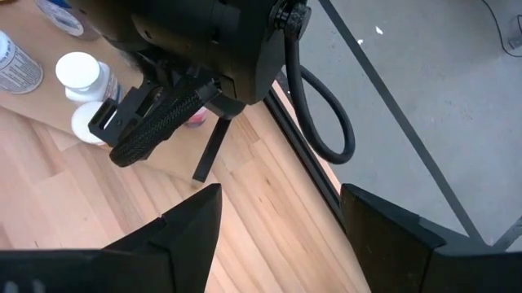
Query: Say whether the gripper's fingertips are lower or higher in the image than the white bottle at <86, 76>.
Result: Lower.
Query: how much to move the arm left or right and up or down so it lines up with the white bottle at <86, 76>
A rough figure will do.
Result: Left by 185 mm; up by 30 mm.
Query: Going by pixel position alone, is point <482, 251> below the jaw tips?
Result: Yes.
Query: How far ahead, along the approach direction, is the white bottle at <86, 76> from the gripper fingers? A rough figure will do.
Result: ~176 mm.
